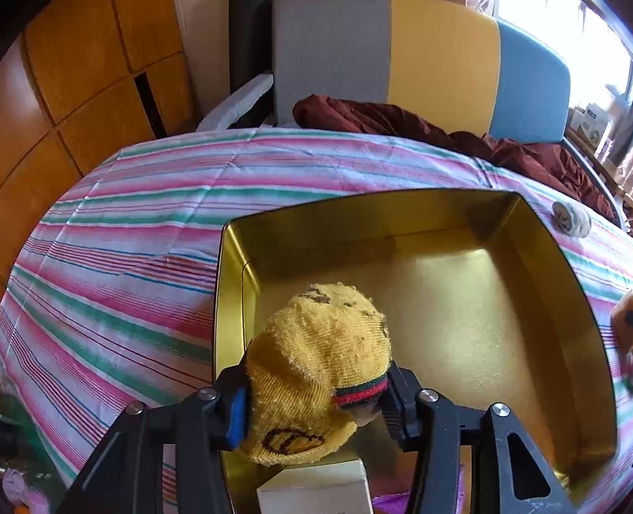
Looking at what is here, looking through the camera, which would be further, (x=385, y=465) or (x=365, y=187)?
(x=365, y=187)

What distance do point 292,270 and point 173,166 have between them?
282mm

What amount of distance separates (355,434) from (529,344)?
0.166 meters

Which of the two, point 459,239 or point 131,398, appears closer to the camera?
point 131,398

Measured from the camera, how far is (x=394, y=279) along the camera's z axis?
7.71 inches

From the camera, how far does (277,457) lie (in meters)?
0.071

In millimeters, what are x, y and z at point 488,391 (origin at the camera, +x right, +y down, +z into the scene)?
(129, 96, 136)

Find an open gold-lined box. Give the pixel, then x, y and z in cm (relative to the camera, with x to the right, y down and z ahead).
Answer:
(474, 304), at (13.2, 3.7, 17.9)

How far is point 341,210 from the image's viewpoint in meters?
0.189

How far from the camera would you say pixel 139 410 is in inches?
2.26

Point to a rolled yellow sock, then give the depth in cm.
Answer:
(317, 370), 7.5 cm

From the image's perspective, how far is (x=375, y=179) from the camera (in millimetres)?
273

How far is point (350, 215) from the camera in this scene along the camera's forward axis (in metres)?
0.195

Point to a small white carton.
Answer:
[317, 500]

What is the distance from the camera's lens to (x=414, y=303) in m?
0.183

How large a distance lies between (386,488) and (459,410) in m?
0.102

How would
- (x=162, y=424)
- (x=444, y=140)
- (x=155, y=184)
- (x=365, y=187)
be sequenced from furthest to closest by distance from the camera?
(x=444, y=140) → (x=155, y=184) → (x=365, y=187) → (x=162, y=424)

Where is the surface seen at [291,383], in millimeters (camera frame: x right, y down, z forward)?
(-8, 41, 75)

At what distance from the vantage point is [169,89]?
753 millimetres
